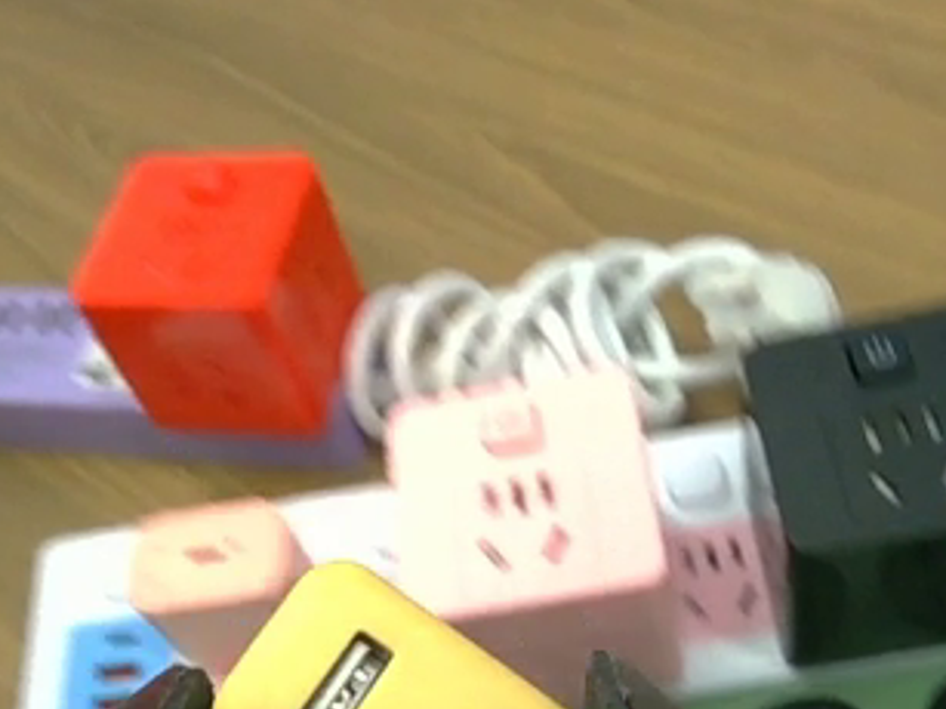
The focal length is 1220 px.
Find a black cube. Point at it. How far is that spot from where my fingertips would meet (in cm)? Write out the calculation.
Where the fingertips would meet: at (400, 693), depth ≈ 14.9 cm
Black cube: at (907, 473), depth ≈ 25.4 cm
Ahead = object depth - fingertip depth = 25.4 - 14.9 = 10.5 cm
Right of the fingertips ≈ 10.2 cm
Down from the fingertips ≈ -3.2 cm
Straight-line distance = √(ahead² + right² + down²) = √(10.5² + 10.2² + (-3.2)²) = 15.0 cm
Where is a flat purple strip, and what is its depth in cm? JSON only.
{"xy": [23, 359], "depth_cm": 41.8}
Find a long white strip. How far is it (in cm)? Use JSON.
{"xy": [87, 636], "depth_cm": 35.1}
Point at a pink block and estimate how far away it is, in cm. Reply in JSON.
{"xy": [516, 500], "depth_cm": 27.2}
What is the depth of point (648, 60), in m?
0.467
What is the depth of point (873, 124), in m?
0.425
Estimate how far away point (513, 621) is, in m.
0.267
